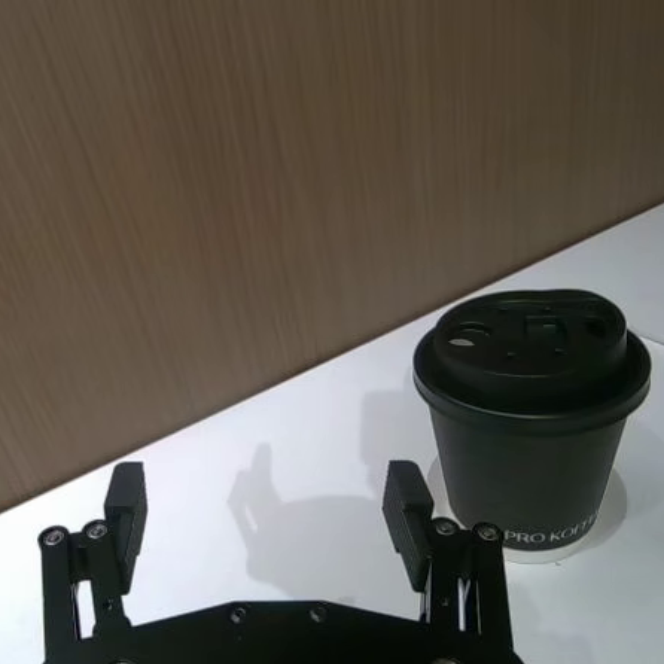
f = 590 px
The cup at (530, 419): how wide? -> About 8.1 centimeters
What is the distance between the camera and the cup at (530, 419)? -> About 20.4 centimeters
